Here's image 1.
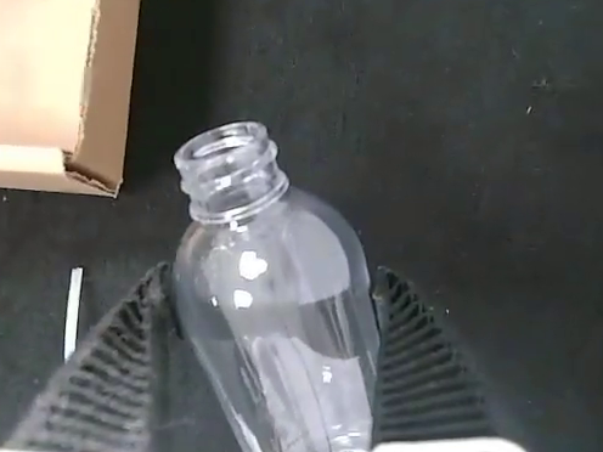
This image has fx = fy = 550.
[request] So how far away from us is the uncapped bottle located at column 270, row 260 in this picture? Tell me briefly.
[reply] The depth is 119 millimeters.
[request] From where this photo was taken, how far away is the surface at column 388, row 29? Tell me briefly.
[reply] It's 203 millimeters away.
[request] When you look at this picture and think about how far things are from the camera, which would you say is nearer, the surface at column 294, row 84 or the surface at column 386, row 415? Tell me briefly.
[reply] That would be the surface at column 386, row 415.
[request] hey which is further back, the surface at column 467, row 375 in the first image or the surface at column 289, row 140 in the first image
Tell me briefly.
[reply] The surface at column 289, row 140 in the first image is further away.
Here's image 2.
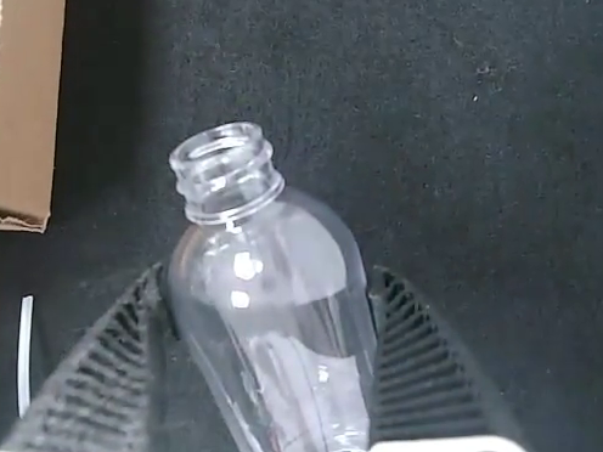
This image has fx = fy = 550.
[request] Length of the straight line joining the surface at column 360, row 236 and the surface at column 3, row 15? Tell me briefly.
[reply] Best guess: 121 millimeters.
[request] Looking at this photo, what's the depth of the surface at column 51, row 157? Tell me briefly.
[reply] About 174 millimeters from the camera.
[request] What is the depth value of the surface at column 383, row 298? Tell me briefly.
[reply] 125 millimeters.
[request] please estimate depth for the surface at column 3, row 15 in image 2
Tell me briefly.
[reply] Its depth is about 139 millimeters.
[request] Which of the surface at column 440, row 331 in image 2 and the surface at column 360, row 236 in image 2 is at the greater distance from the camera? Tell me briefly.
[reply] The surface at column 360, row 236 in image 2 is further.
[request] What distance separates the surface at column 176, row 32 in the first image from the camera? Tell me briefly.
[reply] About 200 millimeters.
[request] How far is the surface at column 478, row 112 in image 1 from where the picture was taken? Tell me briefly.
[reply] It's 202 millimeters away.
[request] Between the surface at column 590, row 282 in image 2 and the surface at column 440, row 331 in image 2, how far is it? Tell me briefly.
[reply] 101 millimeters
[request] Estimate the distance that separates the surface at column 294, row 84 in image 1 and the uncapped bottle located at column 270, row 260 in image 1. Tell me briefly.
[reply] It's about 101 millimeters.
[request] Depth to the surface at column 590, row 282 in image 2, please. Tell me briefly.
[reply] It's about 187 millimeters away.
